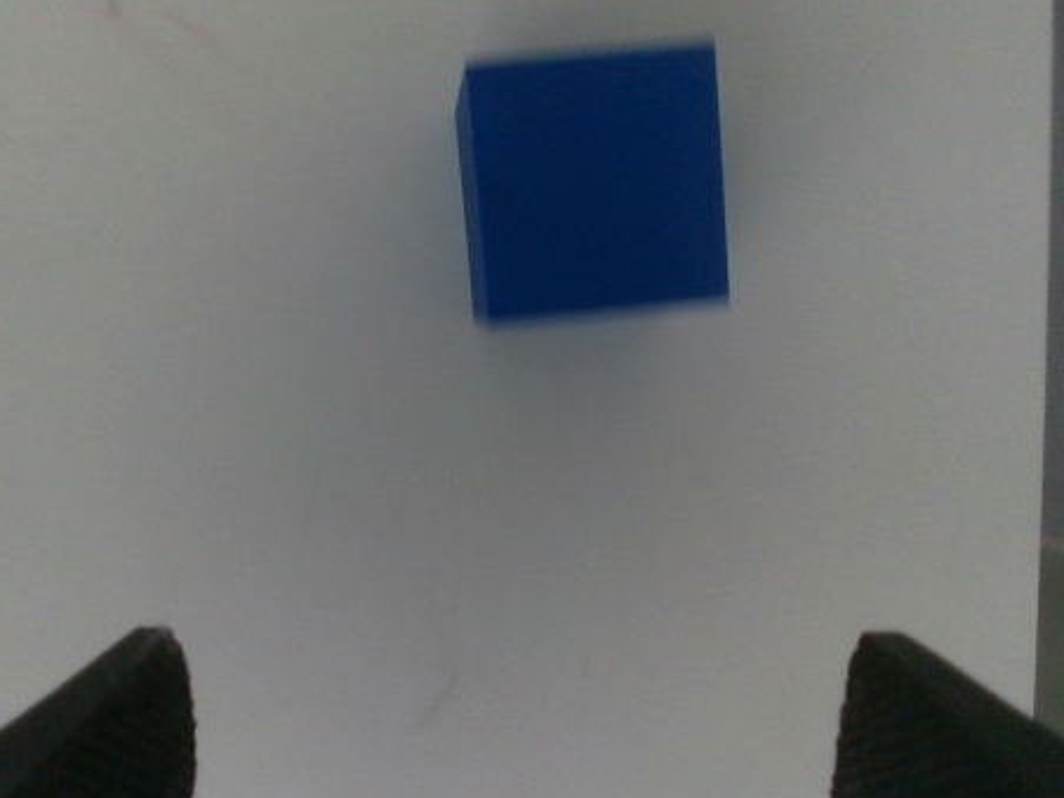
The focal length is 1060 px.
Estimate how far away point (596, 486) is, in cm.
27.3
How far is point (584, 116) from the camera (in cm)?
21.2
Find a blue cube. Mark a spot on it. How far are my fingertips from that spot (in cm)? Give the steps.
Where the fingertips would meet: at (521, 703), depth ≈ 11.9 cm
Blue cube: at (589, 142), depth ≈ 21.3 cm
Forward = object depth - fingertip depth = 21.3 - 11.9 = 9.4 cm
Right of the fingertips ≈ 1.9 cm
Down from the fingertips ≈ -8.7 cm
Total distance = √(forward² + right² + down²) = √(9.4² + 1.9² + (-8.7)²) = 12.9 cm
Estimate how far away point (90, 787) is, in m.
0.090
